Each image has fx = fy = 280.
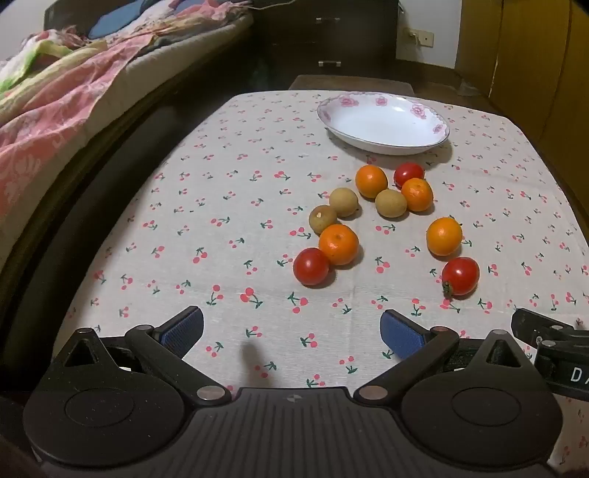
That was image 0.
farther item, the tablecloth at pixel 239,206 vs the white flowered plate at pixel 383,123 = white flowered plate
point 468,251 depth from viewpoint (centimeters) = 22.7
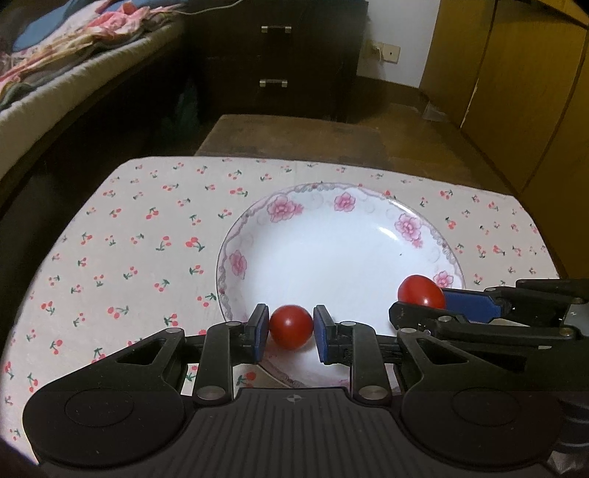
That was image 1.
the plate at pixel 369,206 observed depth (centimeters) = 24.9
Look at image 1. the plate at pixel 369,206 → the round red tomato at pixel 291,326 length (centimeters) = 15.0
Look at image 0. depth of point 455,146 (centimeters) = 33.8
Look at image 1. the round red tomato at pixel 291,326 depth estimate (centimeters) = 14.4
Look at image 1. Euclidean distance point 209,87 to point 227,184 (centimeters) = 74.1
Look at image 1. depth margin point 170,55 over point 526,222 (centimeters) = 28.2
